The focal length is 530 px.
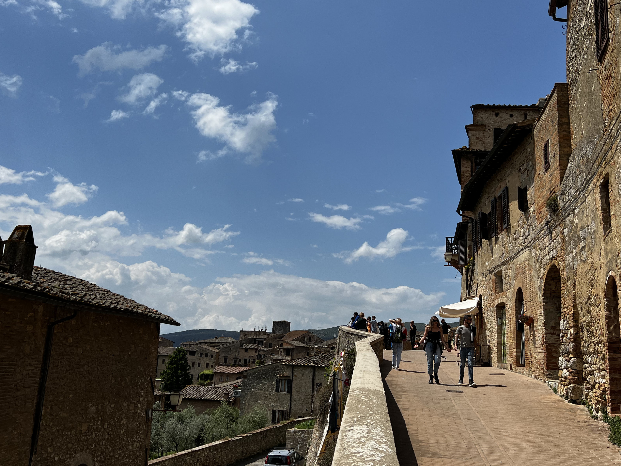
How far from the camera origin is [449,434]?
782 centimetres

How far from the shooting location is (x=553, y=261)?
13.3 metres

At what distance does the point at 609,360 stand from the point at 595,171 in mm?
3569

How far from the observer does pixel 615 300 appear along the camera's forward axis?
9.35 m

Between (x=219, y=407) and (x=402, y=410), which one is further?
(x=219, y=407)

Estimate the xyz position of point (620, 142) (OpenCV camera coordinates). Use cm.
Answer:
(511, -150, 851)

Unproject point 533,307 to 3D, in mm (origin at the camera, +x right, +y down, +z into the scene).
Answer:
(6496, 2158, 15198)

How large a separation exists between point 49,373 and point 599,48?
13.8 meters

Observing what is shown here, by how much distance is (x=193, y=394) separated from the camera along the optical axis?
1942 inches

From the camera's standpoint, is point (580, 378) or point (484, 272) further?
point (484, 272)

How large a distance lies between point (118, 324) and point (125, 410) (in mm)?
2640

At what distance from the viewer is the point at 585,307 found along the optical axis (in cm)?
1076

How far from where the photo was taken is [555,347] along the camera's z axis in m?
13.7

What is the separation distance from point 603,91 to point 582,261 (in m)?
3.52

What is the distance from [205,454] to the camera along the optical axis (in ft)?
86.3

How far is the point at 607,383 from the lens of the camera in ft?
30.6

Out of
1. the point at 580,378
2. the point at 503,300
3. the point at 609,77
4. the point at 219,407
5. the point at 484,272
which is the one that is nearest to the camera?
the point at 609,77

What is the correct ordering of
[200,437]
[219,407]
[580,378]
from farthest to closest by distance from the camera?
[219,407], [200,437], [580,378]

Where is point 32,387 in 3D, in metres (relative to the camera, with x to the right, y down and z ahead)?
(-6.16, 3.44, 12.10)

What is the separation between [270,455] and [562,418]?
1883cm

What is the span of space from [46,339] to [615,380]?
1198 centimetres

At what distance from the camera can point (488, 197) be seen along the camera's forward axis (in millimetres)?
21964
